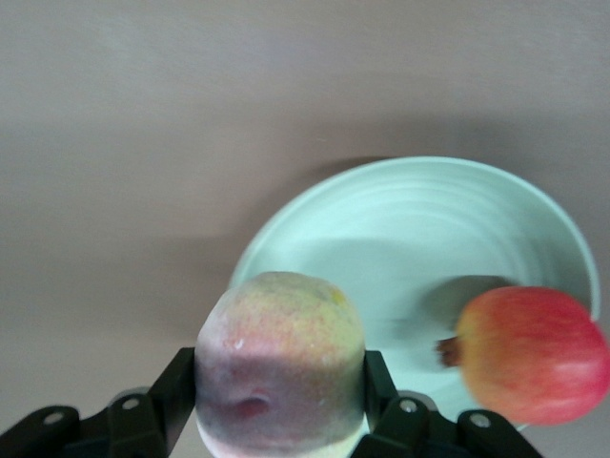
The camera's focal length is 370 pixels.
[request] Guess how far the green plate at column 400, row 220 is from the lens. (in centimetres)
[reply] 22.3 centimetres
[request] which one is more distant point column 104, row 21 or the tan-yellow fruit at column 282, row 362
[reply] point column 104, row 21
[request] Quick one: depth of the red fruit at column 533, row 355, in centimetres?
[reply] 17.9 centimetres
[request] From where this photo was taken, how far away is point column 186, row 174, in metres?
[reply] 0.224 metres
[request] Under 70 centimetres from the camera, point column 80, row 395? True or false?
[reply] true
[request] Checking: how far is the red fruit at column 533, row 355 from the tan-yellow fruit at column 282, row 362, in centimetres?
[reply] 13.0 centimetres
